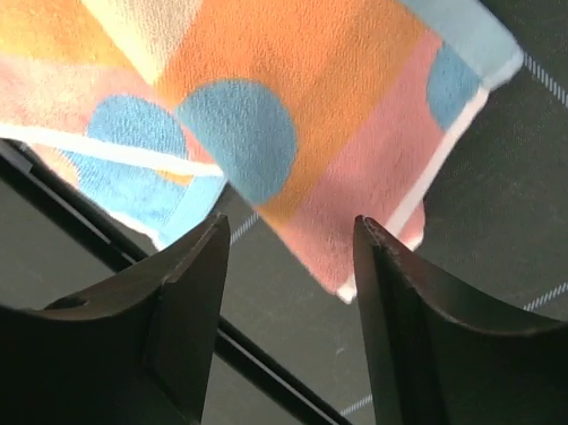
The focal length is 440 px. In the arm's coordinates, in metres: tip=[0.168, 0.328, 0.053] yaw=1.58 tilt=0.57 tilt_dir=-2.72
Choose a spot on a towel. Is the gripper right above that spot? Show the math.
Towel: at (284, 50)
Spot straight below the gripper: (293, 218)
Error right in the image ≈ -0.003 m
Error up in the image ≈ 0.057 m
Image right, in the arm's axes = (cos(yaw), sin(yaw)) = (cos(1.58), sin(1.58)) = (-0.009, 1.000)
Image up, in the arm's axes = (-sin(yaw), cos(yaw)) = (-1.000, -0.009)
Move = error right * image right + error up * image up = -0.003 * (-0.009, 1.000) + 0.057 * (-1.000, -0.009) = (-0.057, -0.004) m
New position = tip + move = (0.168, 0.328) + (-0.057, -0.004) = (0.111, 0.324) m
Distance to move = sqrt((-0.057)^2 + (-0.004)^2) = 0.057 m
Lined up (within 0.02 m)? 0.057 >= 0.02, so no
